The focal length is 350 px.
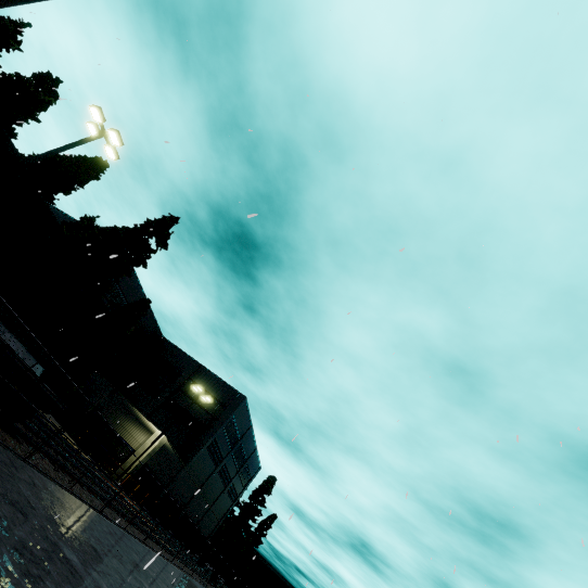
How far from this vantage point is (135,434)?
1265 inches

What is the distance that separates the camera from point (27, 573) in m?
4.61

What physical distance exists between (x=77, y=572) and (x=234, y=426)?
133 feet

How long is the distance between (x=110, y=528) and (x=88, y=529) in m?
3.43

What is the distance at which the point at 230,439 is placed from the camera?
4567 centimetres

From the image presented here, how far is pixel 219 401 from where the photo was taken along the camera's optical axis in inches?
1695

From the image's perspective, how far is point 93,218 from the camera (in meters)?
33.0

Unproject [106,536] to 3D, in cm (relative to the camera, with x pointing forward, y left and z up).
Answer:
(1066, 578, -736)

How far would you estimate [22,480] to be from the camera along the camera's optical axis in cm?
768

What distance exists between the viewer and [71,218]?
43224 mm

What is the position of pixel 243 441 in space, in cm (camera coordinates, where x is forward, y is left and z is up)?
(4929, 743, -2047)

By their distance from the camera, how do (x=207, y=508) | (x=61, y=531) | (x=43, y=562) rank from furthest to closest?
(x=207, y=508), (x=61, y=531), (x=43, y=562)

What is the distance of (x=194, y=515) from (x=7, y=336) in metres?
46.7

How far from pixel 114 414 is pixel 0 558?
109 ft

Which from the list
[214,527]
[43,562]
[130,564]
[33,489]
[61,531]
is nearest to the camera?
[43,562]

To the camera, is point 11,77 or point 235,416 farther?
point 235,416

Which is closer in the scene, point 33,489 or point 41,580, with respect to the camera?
point 41,580

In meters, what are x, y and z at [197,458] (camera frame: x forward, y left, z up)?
(39.85, 11.21, -18.58)

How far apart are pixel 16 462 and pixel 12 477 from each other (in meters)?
1.54

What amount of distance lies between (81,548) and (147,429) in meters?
27.6

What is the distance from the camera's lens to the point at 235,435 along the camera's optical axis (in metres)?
46.6

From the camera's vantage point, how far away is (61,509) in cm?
858

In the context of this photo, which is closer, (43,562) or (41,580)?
(41,580)
